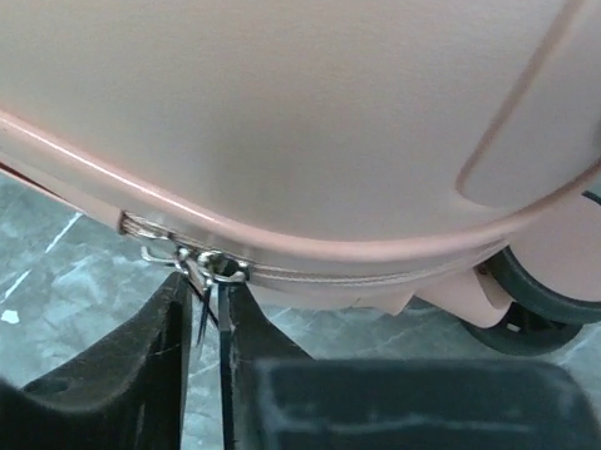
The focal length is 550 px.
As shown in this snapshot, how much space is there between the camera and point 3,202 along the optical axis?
25.4cm

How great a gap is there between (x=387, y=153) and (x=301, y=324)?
167mm

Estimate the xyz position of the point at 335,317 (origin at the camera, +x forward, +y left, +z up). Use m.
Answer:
(0.244, -0.015, -0.041)

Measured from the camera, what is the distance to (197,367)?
23.4 cm

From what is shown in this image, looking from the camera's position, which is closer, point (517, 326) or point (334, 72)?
point (334, 72)

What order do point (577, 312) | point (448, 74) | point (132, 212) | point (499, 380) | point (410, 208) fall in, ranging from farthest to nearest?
point (577, 312), point (132, 212), point (410, 208), point (448, 74), point (499, 380)

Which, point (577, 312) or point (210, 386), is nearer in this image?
point (577, 312)

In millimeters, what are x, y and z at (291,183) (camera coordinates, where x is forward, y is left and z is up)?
(96, 2, 7)

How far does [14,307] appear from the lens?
0.238 meters

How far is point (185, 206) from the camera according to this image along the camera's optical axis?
11.3cm

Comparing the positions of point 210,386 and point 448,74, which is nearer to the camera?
point 448,74

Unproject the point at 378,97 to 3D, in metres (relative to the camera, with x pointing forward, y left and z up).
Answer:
(0.075, -0.010, 0.017)

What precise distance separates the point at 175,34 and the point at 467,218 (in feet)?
0.205

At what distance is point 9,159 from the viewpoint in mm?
131

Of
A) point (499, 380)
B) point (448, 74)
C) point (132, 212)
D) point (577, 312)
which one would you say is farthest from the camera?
point (577, 312)

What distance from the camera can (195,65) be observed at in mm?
79

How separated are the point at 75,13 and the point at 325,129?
42 millimetres

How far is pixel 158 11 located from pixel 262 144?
0.026 meters

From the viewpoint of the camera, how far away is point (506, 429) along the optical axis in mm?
33

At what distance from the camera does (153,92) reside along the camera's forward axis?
3.42 inches

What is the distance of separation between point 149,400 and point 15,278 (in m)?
0.199

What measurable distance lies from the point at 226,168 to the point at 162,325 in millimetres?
31

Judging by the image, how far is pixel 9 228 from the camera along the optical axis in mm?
250
